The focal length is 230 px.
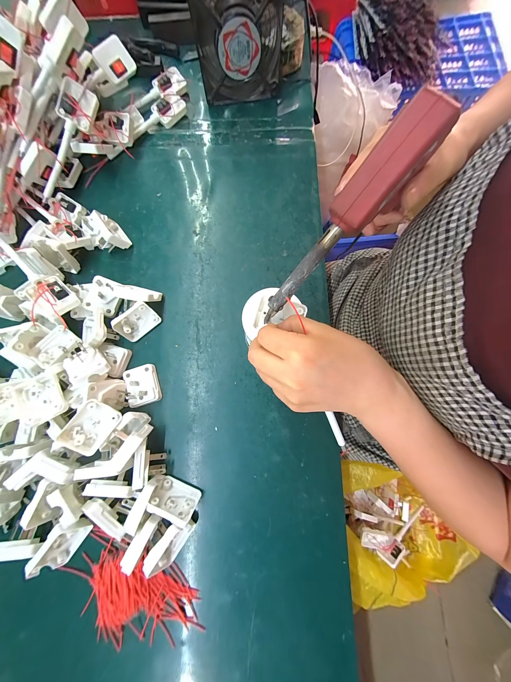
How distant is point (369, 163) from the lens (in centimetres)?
14.9

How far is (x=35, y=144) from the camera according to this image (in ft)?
0.940

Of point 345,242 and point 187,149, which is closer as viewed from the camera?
point 187,149

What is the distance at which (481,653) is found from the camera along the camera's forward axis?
30.53 inches

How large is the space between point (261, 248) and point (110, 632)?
18.55 inches

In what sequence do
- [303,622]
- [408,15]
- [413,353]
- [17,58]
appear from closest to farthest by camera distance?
1. [413,353]
2. [303,622]
3. [17,58]
4. [408,15]

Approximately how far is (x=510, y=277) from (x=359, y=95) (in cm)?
77.4

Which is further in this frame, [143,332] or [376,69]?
[376,69]

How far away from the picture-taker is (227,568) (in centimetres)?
25.0

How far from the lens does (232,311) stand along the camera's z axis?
1.015 ft

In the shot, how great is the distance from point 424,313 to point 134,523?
1.084 ft

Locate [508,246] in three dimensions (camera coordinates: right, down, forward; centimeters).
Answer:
(15.7, -5.9, 14.1)

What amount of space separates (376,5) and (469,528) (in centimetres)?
138.5

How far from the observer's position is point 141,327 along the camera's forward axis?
30.1cm

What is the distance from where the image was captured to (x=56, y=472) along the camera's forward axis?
0.231 metres

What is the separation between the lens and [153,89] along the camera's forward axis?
36.8cm

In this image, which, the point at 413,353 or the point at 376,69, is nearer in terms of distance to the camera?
the point at 413,353

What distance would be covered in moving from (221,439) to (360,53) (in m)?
1.333

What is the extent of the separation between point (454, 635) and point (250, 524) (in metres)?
1.208

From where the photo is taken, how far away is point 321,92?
0.548m

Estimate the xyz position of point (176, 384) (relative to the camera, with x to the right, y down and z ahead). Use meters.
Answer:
(-0.102, 0.055, 0.290)

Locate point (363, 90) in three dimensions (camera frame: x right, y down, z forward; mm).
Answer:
(290, -670, 605)

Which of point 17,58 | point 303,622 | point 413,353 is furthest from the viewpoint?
point 17,58
